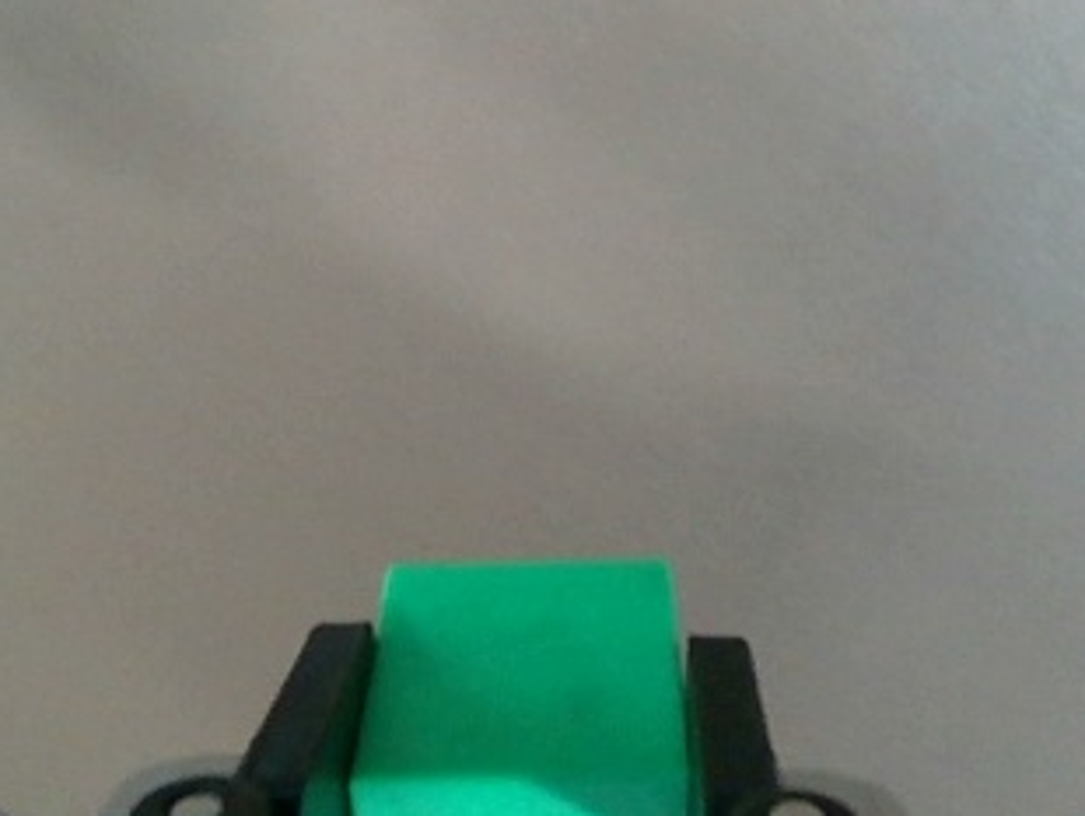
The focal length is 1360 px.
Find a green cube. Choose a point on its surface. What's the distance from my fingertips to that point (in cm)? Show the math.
Where the fingertips would meet: at (527, 766), depth ~ 16.4 cm
Green cube: at (519, 765), depth ~ 13.1 cm
Ahead = object depth - fingertip depth = 13.1 - 16.4 = -3.3 cm
Right of the fingertips ~ 0.1 cm
Down from the fingertips ~ -1.3 cm
Total distance = sqrt(ahead**2 + right**2 + down**2) = sqrt((-3.3)**2 + 0.1**2 + (-1.3)**2) = 3.5 cm
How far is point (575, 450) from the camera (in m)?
0.322
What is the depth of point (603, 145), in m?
0.293
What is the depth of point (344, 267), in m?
0.302
